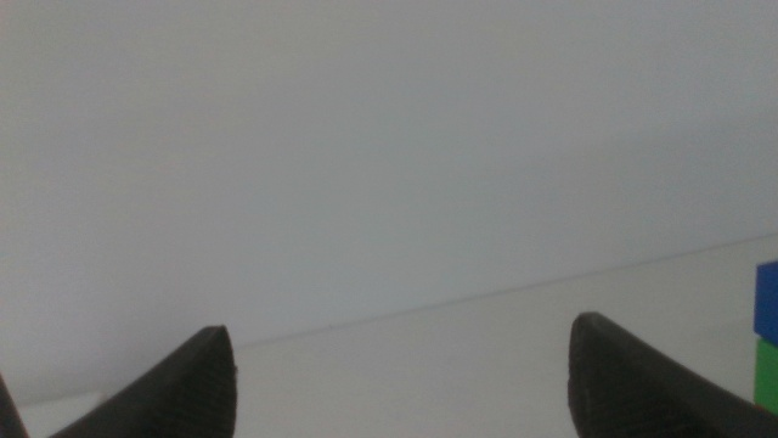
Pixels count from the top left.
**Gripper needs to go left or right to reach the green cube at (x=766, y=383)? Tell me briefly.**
Right, judging by the image.

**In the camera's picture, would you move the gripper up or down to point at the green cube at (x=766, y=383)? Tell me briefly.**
Move down in the image.

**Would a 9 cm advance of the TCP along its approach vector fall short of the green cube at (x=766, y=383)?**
Yes

